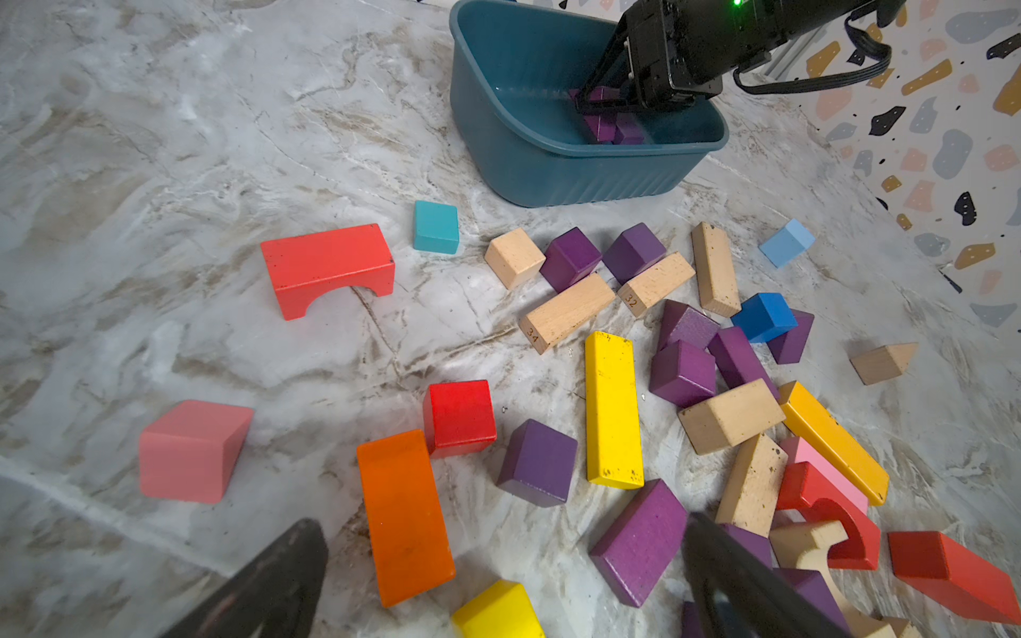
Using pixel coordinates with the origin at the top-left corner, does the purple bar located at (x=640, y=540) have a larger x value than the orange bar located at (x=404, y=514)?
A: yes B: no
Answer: A: yes
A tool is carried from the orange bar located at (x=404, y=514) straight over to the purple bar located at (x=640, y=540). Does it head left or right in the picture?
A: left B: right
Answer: B: right
